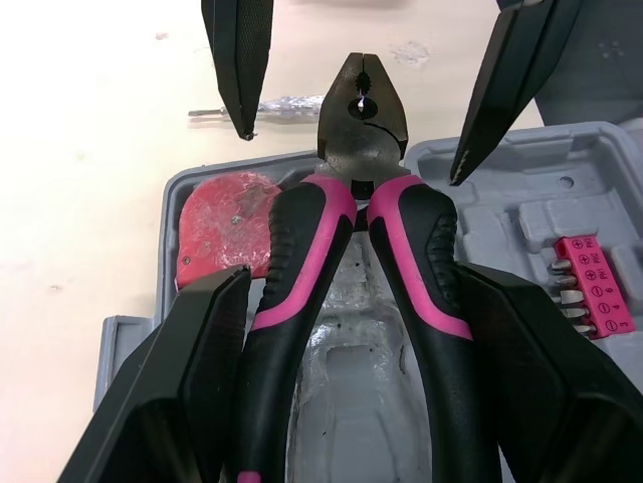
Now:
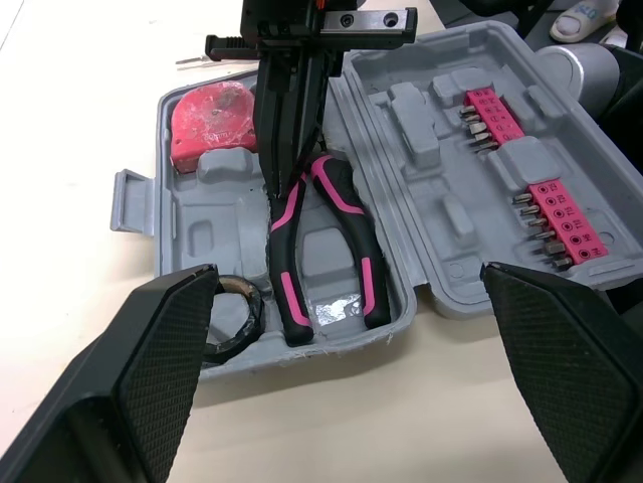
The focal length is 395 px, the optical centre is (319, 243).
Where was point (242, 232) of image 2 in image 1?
hidden
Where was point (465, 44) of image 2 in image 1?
[566, 150]
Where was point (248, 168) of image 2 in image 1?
hidden
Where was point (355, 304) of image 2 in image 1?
out of view
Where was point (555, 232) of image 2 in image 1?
out of view
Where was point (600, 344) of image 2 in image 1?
on the gripper
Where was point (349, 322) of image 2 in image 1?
out of view
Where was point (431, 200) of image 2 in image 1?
hidden
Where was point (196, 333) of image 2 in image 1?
on the gripper
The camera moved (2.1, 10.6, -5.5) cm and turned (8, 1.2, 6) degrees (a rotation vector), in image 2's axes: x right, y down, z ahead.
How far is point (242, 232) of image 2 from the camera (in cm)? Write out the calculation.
Match in image 1: hidden, so can't triangulate
Depth by eye: about 21.8 cm
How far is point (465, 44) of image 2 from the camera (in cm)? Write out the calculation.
Match in image 1: (566, 150)
Lens distortion: small
With the camera's turn undone = (566, 150) rotated by (-8, -1.2, -6) degrees = (541, 184)
Parallax in y = 184 - 44 = 140 px
Pixels from centre = 184 - 243 = -59 px
Depth = (focal length * move down - pixels from centre * move ahead) / parallax = (395 * 10.6 - (-59) * (-5.5)) / 140 = (4187 - 324.5) / 140 = 3862.5 / 140 = 27.6 cm
